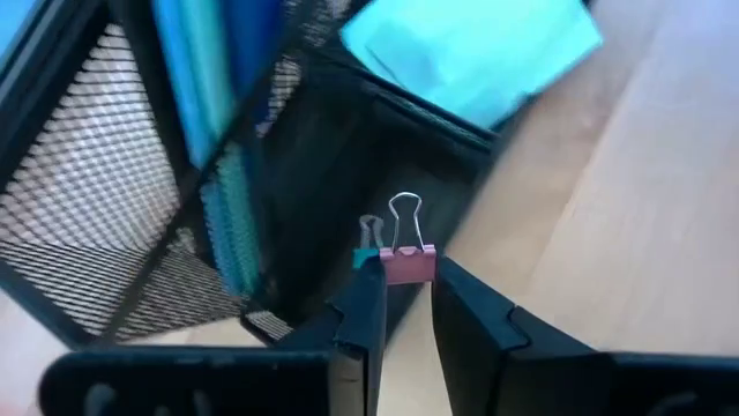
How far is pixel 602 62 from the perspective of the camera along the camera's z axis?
166 millimetres

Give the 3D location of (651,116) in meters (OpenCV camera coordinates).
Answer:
(0.119, -0.041, 0.158)

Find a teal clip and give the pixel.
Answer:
(368, 251)

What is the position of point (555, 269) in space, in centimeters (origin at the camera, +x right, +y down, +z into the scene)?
(7.6, 2.4, 15.5)

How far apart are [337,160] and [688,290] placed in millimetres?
150

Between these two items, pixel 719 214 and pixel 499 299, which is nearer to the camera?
pixel 499 299

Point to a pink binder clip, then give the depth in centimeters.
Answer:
(407,265), 10.0 centimeters

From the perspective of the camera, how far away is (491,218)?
164 mm

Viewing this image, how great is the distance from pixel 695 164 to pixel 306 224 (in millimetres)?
162

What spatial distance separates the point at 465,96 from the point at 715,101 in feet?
0.337

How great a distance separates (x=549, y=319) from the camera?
0.152 meters

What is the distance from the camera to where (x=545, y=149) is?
0.164 m

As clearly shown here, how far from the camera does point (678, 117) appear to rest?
155 mm

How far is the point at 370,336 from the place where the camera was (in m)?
0.063

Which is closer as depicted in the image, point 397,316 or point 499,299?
point 499,299

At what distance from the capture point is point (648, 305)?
5.73 inches

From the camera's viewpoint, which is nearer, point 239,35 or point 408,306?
point 239,35

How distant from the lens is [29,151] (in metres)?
0.098

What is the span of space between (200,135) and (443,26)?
0.129 meters
